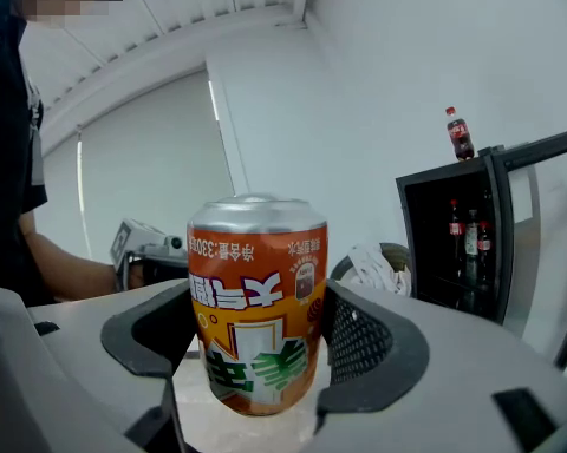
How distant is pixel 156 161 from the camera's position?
4.175ft

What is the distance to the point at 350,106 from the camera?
46.45 inches

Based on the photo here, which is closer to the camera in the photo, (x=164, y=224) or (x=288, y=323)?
(x=288, y=323)

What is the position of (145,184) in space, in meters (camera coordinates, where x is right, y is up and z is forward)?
(-1.236, 0.344, 1.287)

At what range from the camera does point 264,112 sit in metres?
1.148

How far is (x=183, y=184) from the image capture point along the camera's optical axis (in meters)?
1.309

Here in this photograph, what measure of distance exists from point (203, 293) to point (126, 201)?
1.899 metres

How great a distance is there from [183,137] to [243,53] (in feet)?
3.091

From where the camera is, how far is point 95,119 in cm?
114.5

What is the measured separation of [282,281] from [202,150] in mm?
1539

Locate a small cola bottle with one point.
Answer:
[455,136]

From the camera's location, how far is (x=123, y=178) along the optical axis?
126.4 centimetres

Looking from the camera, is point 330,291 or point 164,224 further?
point 164,224

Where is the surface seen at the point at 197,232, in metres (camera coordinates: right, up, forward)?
(-0.033, -0.003, 0.064)

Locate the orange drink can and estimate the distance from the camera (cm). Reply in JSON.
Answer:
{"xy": [256, 286], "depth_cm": 6.4}

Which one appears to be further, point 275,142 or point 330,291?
point 275,142

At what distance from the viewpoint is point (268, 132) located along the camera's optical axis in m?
1.163

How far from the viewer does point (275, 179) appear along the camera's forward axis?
3.913ft

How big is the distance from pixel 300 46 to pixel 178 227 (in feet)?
6.411
